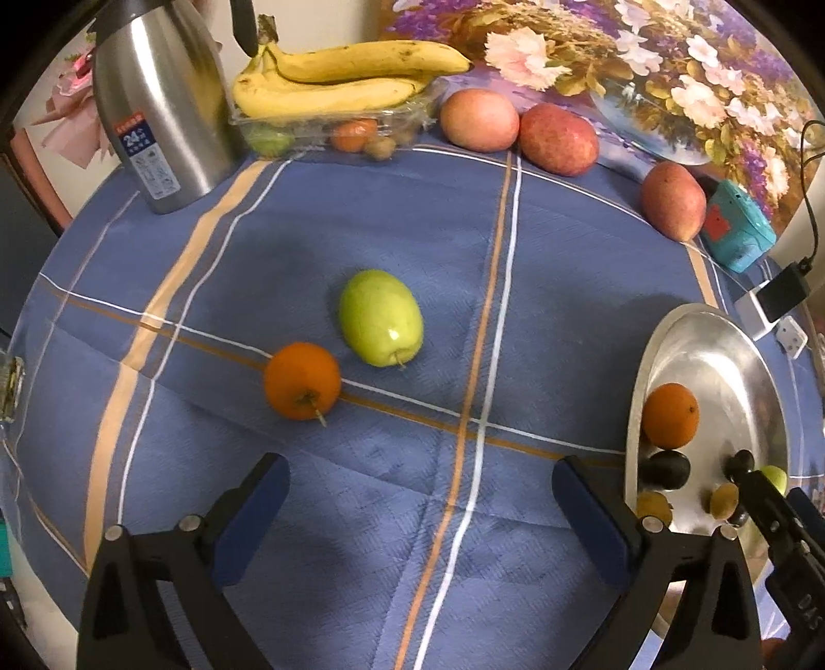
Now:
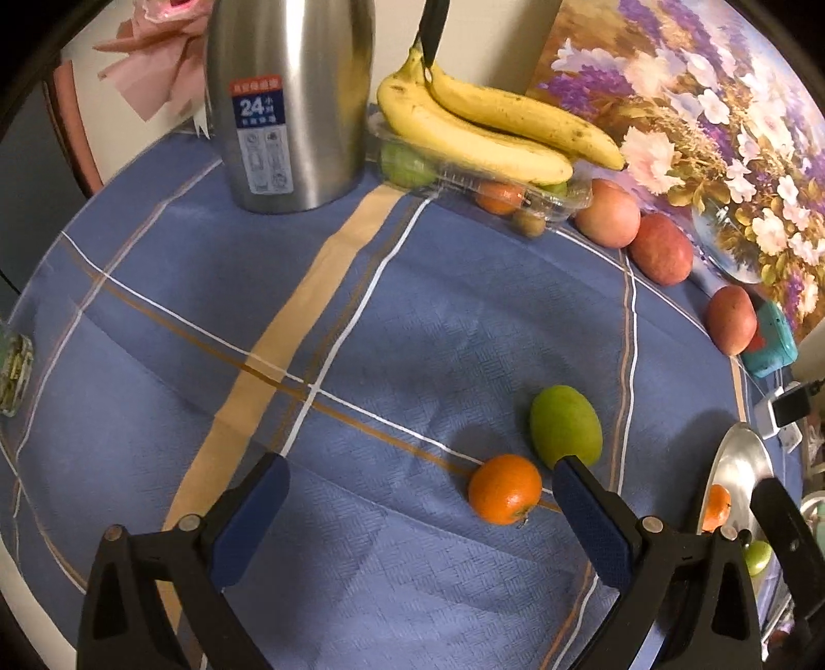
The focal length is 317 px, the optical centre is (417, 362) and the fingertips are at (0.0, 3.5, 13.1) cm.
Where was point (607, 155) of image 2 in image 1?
[443, 60]
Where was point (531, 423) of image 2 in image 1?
[338, 312]
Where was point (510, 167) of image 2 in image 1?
[341, 104]
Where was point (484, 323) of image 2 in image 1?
[333, 244]
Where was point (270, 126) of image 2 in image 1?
[147, 147]
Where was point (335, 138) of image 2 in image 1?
[206, 137]
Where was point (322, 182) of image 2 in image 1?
[208, 173]
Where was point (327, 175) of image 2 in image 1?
[210, 167]
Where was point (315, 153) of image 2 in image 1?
[195, 154]
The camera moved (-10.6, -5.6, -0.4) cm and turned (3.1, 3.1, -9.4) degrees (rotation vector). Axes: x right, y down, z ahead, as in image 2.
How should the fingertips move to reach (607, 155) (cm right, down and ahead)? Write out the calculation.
Match in image 1: (443, 60)
Lens distortion: too large to triangulate
Estimated depth ≈ 18.4 cm
Right of the camera ≈ 15.7 cm
Down from the camera ≈ -17.1 cm
From the fingertips = (right, down, depth) - fingertips = (15.7, -17.1, 18.4) - (0.0, 3.5, 13.1) = (15.7, -20.6, 5.3) cm
Would the fingertips close on that exact spot? no
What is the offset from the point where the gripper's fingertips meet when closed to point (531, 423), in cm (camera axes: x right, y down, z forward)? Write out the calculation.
Match in image 1: (338, 312)
Lens distortion: small
With the camera's turn undone = (338, 312) rotated by (-3.1, -3.1, 9.4) degrees = (328, 315)
Shift in x = 328 - 531 = -203 px
Pixels from centre = 328 - 417 = -89 px
Depth = (focal length * move right - pixels from centre * move ahead) / shift = (317 * (-10.6) - (-89) * (-0.4)) / (-203) = (-3360.2 - 35.6) / (-203) = -3395.8 / (-203) = 16.7 cm
Right of the camera ≈ 6.4 cm
Down from the camera ≈ 3.4 cm
From the fingertips = (right, down, depth) - fingertips = (6.4, 3.4, 16.7) - (0.0, 3.5, 13.1) = (6.4, -0.1, 3.6) cm
Would the fingertips close on that exact spot? no
